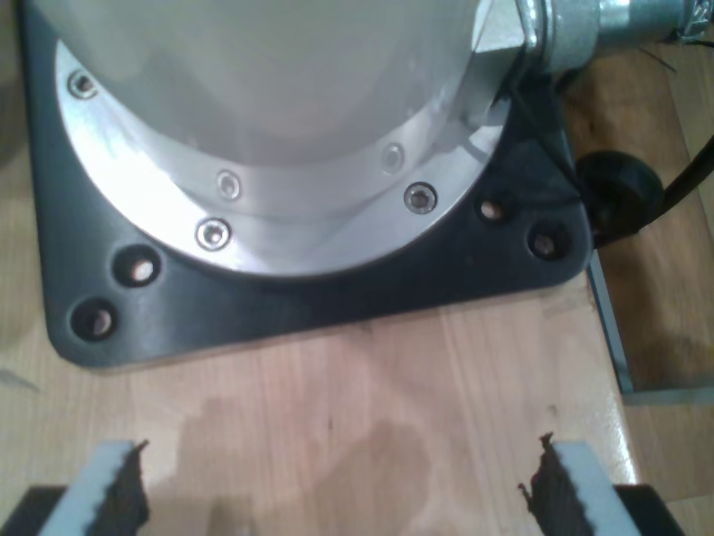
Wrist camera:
**Question:** Measure the straight-line distance from the black base plate at 335,292 to pixel 41,46. Measure in centimetres. Answer in JSON.
**Answer:** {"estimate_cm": 10.8}

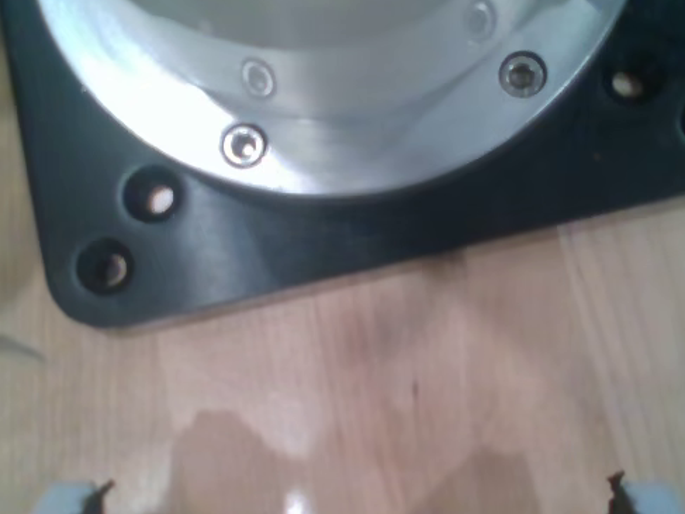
**Question:** Measure the straight-line distance from the black base plate at 350,257 to pixel 101,127. Measure in centimetres. Answer in JSON.
**Answer:** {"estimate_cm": 5.7}

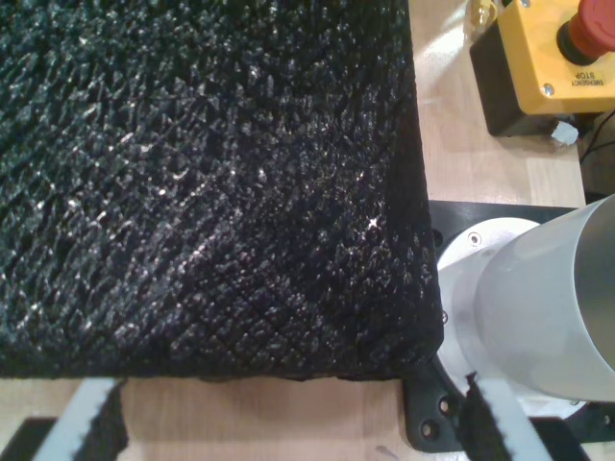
**Question:** Measure the straight-line distance from pixel 307,54 to the yellow emergency-stop box at 553,53. Measure in centimetres. Answer in JSON.
**Answer:** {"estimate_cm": 16.0}

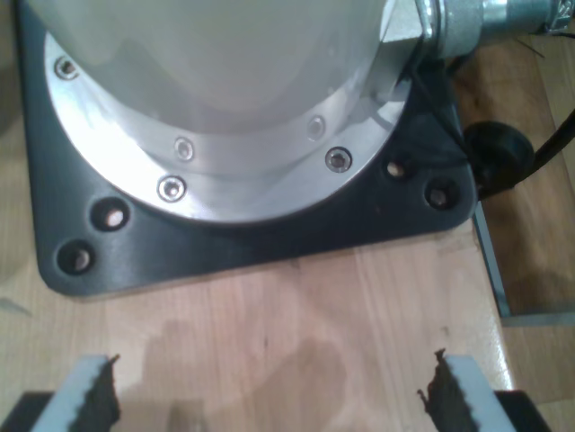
**Question:** Measure the straight-line distance from the pale wooden desk at 270,315 to the black base plate at 270,238. Measure in centimetres. Answer in JSON.
**Answer:** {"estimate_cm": 2.6}

